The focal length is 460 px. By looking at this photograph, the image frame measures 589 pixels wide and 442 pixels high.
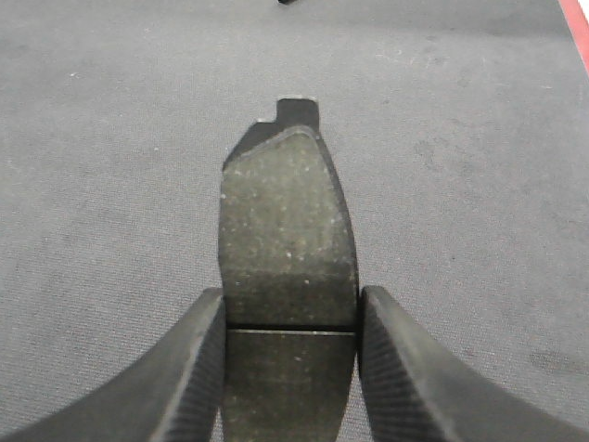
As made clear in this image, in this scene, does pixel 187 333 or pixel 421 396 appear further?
pixel 187 333

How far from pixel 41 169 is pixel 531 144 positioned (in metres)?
0.491

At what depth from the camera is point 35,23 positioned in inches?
24.71

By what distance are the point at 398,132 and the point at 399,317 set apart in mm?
404

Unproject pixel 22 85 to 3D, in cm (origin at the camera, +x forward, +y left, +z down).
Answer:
(54.0, 32.0, -15.9)

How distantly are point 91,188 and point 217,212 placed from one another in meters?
0.127

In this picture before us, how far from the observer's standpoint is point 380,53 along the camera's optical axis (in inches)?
22.69

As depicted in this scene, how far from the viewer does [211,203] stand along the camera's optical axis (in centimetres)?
42.3

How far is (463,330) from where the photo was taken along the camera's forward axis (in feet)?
1.137

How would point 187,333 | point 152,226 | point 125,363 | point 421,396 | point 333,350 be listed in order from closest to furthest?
point 421,396
point 187,333
point 333,350
point 125,363
point 152,226

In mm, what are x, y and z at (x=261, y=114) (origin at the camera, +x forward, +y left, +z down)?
(502, 36, -117)

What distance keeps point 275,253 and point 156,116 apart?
16.97 inches

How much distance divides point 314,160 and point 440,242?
30.4 cm

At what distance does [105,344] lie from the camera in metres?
0.345

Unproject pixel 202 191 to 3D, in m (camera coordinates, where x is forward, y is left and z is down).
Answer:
(0.433, 0.086, -0.028)

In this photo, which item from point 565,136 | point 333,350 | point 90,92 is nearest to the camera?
point 333,350

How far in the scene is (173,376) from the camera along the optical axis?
3.14 inches

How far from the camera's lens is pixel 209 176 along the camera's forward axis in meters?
0.445

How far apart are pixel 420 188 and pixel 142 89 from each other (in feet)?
1.104

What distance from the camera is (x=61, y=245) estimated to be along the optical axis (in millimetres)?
399

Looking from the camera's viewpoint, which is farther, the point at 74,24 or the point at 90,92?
the point at 74,24

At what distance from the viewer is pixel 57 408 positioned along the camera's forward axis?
312 millimetres

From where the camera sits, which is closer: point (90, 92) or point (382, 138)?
point (382, 138)
